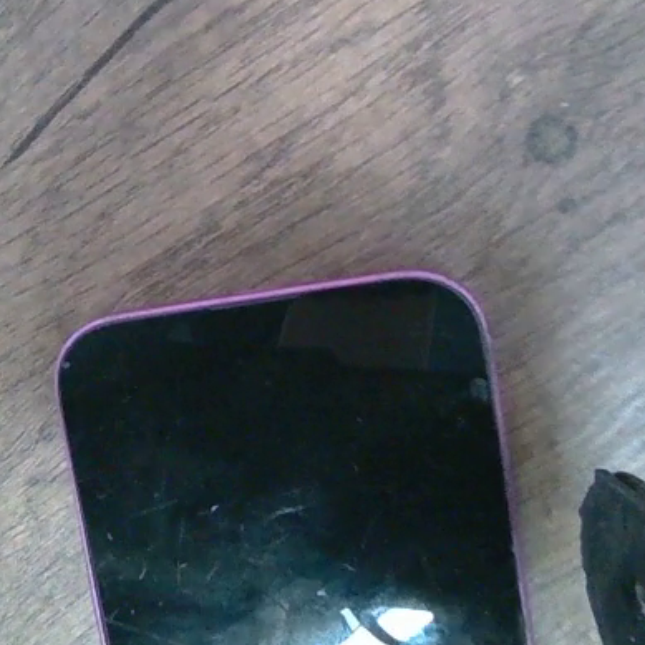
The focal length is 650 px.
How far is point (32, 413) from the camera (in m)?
0.116
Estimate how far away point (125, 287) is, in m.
0.112
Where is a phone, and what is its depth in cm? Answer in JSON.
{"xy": [289, 456], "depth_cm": 10.4}
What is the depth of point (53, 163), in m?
0.111
